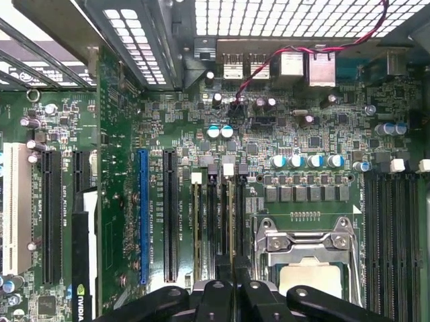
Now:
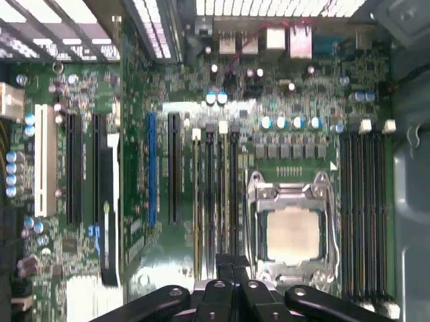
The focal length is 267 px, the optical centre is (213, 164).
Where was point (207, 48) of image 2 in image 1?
[209, 73]
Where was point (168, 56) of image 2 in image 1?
[163, 82]
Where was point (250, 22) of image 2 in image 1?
[261, 43]
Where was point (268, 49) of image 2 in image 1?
[282, 75]
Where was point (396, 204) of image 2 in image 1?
[429, 255]
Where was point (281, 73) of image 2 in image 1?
[296, 100]
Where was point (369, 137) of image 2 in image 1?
[401, 178]
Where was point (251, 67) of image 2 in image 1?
[261, 95]
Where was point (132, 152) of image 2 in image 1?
[114, 213]
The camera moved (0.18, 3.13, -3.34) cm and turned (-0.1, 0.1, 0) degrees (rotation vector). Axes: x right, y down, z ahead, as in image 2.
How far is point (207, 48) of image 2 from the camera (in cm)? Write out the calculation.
In image 1: (209, 73)
Lens distortion: small
Corrected for the turn = (209, 73) rotated by (0.1, -0.1, 0) degrees = (209, 72)
Disparity in y = 72 - 48 = 24 px
Pixels from centre = 72 - 164 = -92 px
Depth = (focal length * move down - pixels from centre * move ahead) / disparity = (267 * 3.13 - (-92) * (-3.34)) / 24 = (835.71 - 307.28) / 24 = 528.43 / 24 = 22.0 cm
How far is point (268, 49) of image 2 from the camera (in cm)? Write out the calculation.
In image 1: (282, 75)
Lens distortion: small
Corrected for the turn = (282, 75) rotated by (0.1, -0.1, 0) degrees = (282, 75)
Disparity in y = 75 - 49 = 26 px
Pixels from centre = 75 - 164 = -89 px
Depth = (focal length * move down - pixels from centre * move ahead) / disparity = (267 * 3.13 - (-89) * (-3.34)) / 26 = (835.71 - 297.26) / 26 = 538.45 / 26 = 20.7 cm
